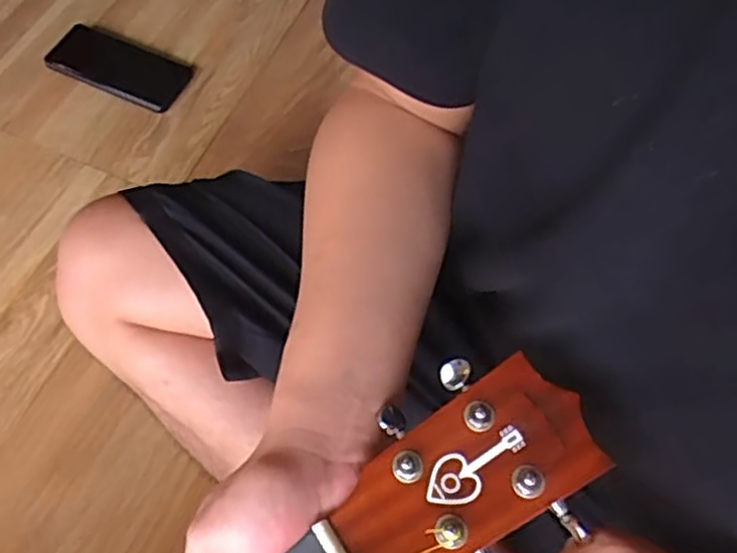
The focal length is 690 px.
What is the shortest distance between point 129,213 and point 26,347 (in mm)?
214

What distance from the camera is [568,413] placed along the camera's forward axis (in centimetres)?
32.1

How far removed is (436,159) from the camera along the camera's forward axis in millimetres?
412

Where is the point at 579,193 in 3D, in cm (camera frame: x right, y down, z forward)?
(8.3, -3.3, 28.2)

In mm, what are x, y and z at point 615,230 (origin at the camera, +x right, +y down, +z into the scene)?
(96, -18, 280)

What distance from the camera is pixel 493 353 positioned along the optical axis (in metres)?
0.416

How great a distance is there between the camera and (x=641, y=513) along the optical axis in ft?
1.285

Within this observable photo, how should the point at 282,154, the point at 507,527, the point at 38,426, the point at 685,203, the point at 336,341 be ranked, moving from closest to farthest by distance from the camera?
the point at 685,203, the point at 507,527, the point at 336,341, the point at 38,426, the point at 282,154

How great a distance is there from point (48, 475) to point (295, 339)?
0.353 meters

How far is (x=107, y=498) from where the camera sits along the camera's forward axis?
579mm

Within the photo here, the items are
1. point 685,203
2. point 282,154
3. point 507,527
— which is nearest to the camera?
point 685,203

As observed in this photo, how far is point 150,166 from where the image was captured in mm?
747

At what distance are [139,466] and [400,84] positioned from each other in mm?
403

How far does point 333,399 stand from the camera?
0.337 m

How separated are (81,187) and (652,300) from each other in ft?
2.033

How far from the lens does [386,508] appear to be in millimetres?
312

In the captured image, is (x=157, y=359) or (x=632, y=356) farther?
(x=157, y=359)

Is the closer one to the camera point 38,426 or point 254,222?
point 254,222

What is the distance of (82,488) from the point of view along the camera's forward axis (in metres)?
0.580

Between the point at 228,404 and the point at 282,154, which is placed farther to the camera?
the point at 282,154

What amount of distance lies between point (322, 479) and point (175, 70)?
0.643 metres

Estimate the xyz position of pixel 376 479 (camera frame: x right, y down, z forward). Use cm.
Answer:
(0.3, 9.2, 31.8)

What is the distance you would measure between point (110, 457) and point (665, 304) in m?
0.483
